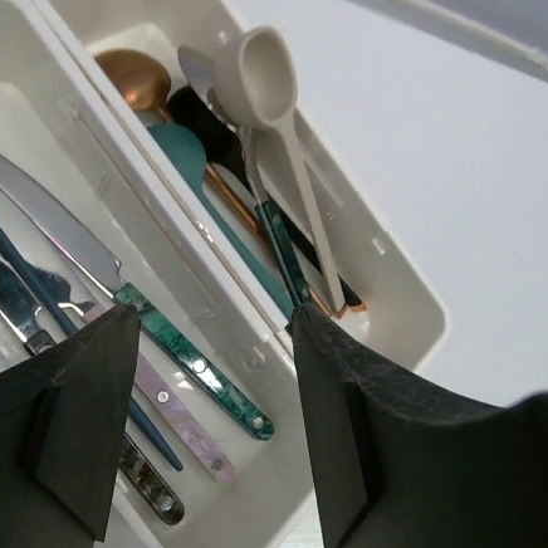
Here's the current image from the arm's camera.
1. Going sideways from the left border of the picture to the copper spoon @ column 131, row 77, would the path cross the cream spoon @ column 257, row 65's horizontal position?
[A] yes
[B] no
B
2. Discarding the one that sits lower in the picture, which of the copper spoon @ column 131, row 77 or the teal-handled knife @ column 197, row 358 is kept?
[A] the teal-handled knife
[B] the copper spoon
B
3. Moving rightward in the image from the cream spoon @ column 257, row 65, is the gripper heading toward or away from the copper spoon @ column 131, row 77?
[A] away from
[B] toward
A
